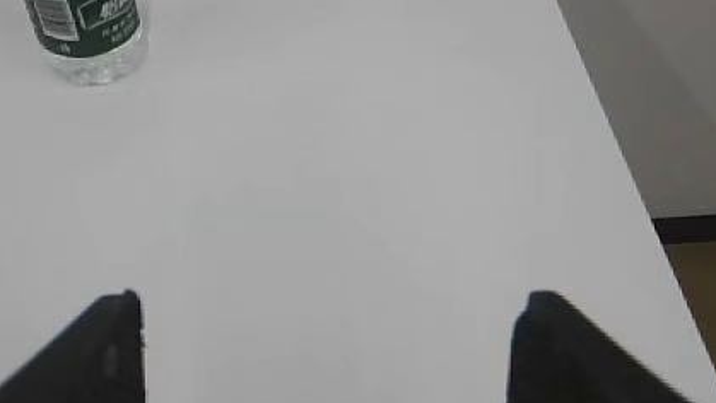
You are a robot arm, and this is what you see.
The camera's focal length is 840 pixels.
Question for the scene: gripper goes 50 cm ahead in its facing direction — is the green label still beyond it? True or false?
False.
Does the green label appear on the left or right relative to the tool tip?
Left.
